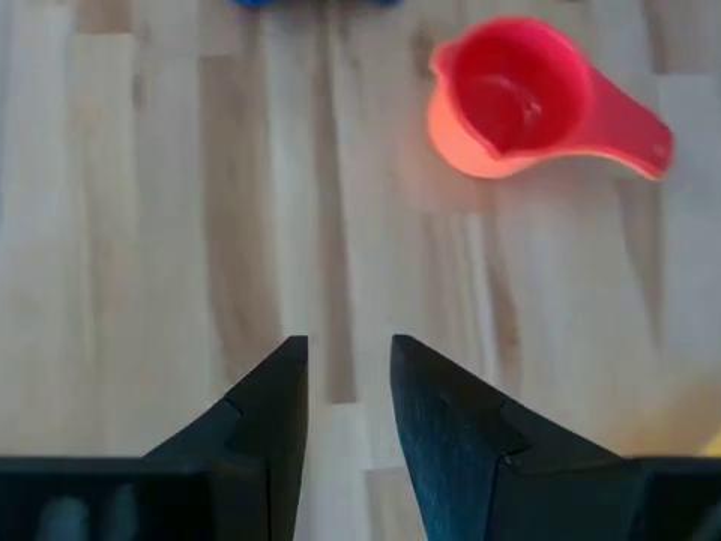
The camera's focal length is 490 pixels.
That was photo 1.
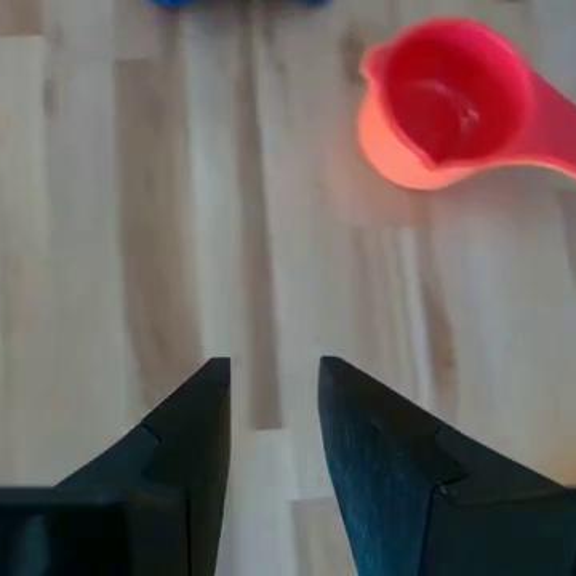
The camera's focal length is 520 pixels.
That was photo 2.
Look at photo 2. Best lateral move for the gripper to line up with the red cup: right.
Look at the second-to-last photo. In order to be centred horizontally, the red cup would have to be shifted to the left.
